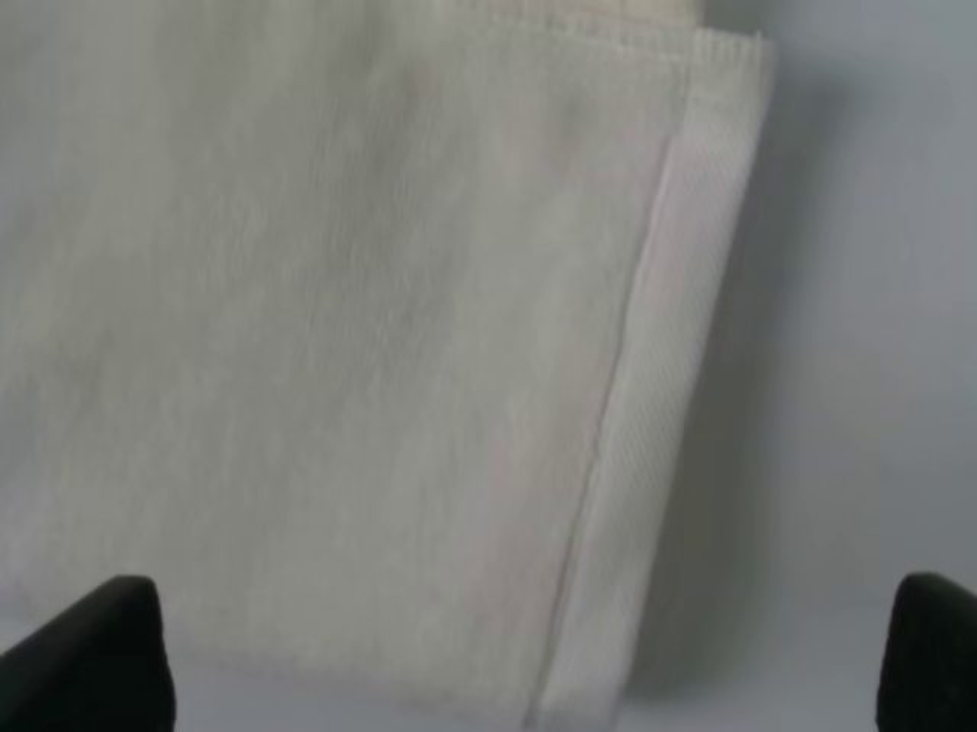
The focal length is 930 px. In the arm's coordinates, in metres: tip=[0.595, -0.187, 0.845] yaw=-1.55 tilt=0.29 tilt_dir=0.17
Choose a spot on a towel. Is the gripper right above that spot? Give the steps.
Towel: at (336, 336)
Spot straight below the gripper: (506, 440)
Gap right in the image ≈ -0.041 m
Gap up in the image ≈ 0.026 m
Image right, in the arm's axes = (cos(yaw), sin(yaw)) = (cos(-1.55), sin(-1.55)) = (0.021, -1.000)
Image up, in the arm's axes = (-sin(yaw), cos(yaw)) = (1.000, 0.021)
Move = gap right * image right + gap up * image up = -0.041 * (0.021, -1.000) + 0.026 * (1.000, 0.021) = (0.025, 0.042) m
Target = tip + move = (0.595, -0.187) + (0.025, 0.042) = (0.620, -0.145) m
Distance to move = sqrt(0.025^2 + 0.042^2) = 0.049 m
Lined up (within 0.02 m)? 0.049 >= 0.02, so no
